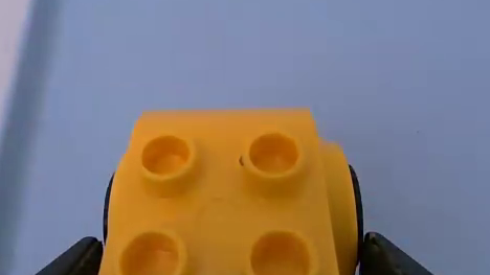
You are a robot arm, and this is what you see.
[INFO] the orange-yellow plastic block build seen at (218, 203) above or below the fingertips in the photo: Above.
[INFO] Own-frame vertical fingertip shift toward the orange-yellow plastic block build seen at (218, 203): Up.
